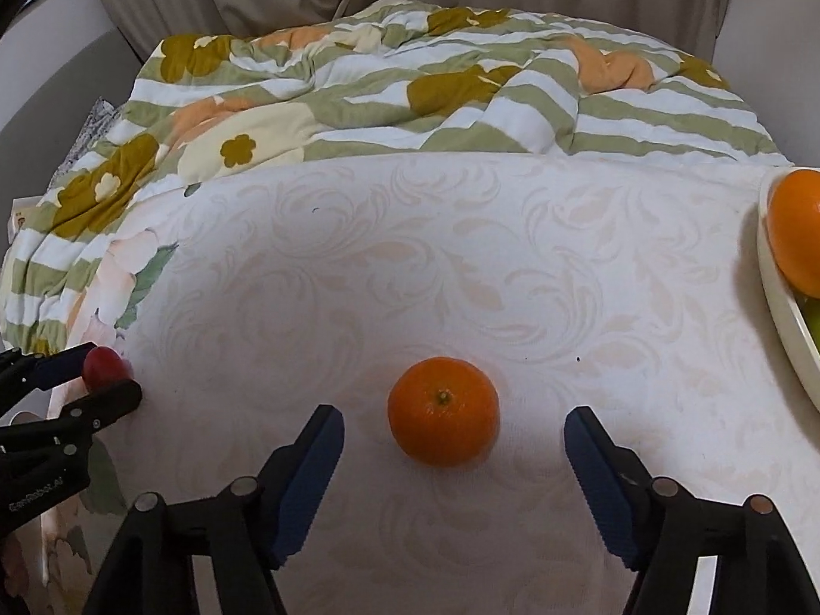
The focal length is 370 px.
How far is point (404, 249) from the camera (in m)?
0.173
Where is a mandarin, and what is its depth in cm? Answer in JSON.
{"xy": [443, 411], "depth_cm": 10.7}
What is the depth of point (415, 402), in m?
0.109
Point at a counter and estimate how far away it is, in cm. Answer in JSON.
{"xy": [571, 281], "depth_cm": 15.9}
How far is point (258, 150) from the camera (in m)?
0.504
